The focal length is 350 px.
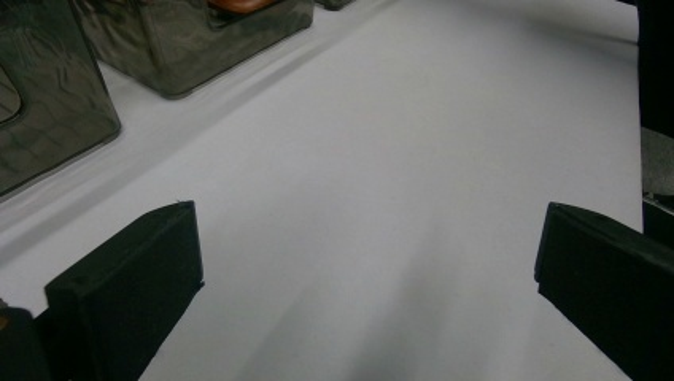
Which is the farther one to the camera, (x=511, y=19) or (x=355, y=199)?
(x=511, y=19)

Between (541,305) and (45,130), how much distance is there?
0.757 ft

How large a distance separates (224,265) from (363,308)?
0.197ft

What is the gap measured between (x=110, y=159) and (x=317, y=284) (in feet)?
0.406

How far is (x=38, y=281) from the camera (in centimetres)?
13.1

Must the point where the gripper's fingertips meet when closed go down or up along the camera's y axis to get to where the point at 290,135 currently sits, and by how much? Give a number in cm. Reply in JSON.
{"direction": "up", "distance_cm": 4.0}

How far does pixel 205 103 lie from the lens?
0.692 feet

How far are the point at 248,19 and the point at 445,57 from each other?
0.162 metres

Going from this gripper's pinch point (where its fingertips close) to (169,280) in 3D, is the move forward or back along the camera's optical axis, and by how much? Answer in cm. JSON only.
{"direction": "back", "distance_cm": 3.8}

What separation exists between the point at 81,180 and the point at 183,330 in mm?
94

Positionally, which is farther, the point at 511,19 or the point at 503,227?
the point at 511,19

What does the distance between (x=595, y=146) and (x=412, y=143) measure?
5.18 inches

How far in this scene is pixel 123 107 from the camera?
199mm

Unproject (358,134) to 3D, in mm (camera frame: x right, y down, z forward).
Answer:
(13, -34, 210)

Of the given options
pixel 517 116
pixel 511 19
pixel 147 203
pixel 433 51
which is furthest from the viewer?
pixel 511 19

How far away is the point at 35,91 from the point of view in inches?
5.48

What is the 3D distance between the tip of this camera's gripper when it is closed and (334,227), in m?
0.053

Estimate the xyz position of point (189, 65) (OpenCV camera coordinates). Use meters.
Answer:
(-0.086, -0.073, 0.201)

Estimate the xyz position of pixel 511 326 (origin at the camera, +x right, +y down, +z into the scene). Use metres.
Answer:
(0.072, 0.057, 0.143)

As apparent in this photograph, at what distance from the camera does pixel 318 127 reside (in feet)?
0.688

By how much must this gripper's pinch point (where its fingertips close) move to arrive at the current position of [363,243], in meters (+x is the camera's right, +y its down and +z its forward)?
(0.002, 0.017, 0.047)

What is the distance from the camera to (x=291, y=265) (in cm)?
14.8

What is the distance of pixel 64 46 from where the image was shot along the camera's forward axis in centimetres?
14.1

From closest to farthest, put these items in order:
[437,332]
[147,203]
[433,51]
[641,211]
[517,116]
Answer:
[437,332], [147,203], [641,211], [517,116], [433,51]

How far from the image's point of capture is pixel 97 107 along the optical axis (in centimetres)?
16.5

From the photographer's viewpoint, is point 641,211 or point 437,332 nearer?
point 437,332

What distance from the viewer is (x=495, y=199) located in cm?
18.9
